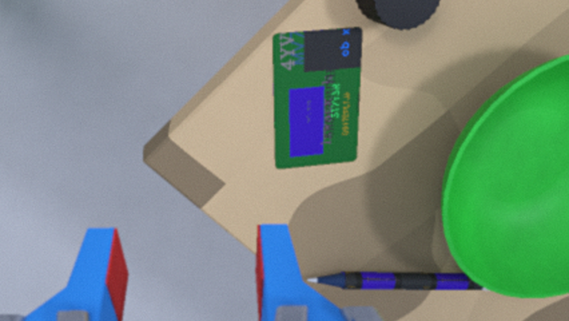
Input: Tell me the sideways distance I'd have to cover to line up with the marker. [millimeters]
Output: 134 millimetres right.
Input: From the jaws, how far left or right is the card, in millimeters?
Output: 68 millimetres right.
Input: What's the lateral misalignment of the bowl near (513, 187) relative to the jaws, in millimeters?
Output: 210 millimetres right.
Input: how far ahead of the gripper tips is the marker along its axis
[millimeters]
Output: 116 millimetres.
